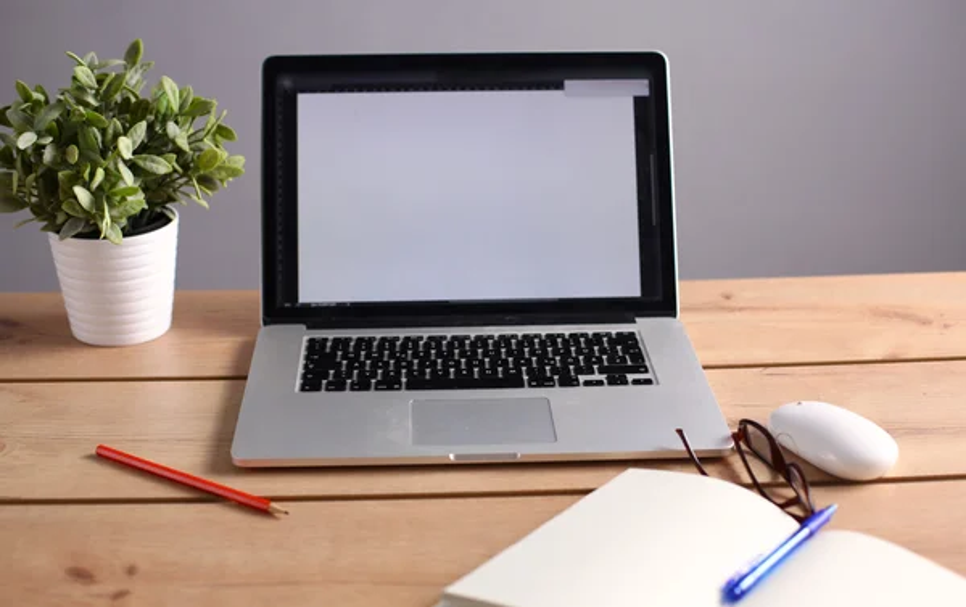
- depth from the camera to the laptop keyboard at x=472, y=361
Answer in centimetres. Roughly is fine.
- The z-distance from the camera to the laptop keyboard at x=472, y=361 is 137 centimetres.
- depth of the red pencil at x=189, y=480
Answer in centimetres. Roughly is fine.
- The z-distance from the camera to the red pencil at x=189, y=480 is 121 centimetres.
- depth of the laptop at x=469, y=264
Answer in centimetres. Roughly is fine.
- The z-distance from the camera to the laptop at x=469, y=264 is 145 centimetres.
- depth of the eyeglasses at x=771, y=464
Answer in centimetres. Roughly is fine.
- The z-distance from the camera to the eyeglasses at x=771, y=464 is 123 centimetres.
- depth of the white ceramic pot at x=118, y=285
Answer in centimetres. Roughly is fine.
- The z-distance from the camera to the white ceramic pot at x=118, y=285 is 138 centimetres.
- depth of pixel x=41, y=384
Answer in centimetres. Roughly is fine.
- The z-distance from the camera to pixel x=41, y=384 is 136 centimetres.
